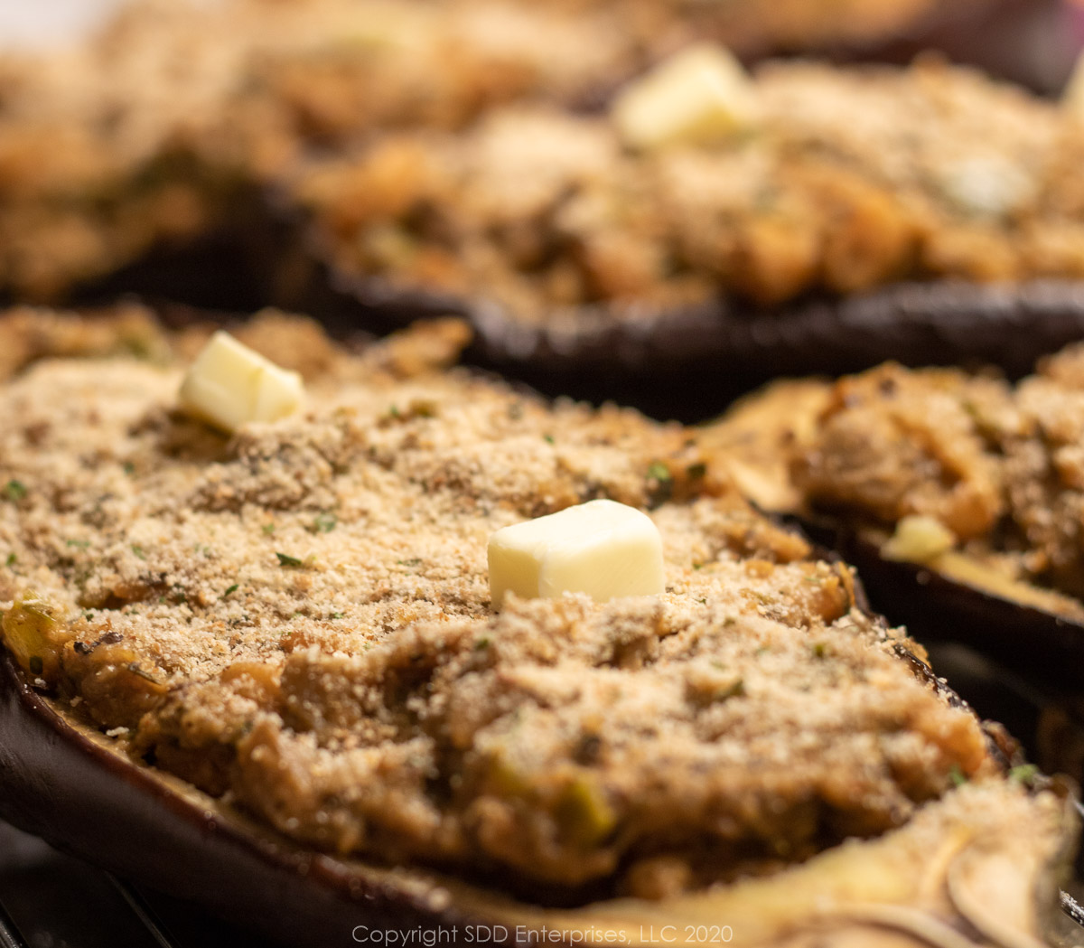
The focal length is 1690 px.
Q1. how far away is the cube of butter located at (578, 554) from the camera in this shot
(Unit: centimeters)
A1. It's roughly 14.5 centimeters from the lens.

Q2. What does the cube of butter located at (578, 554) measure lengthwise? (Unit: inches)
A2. About 0.6 inches.

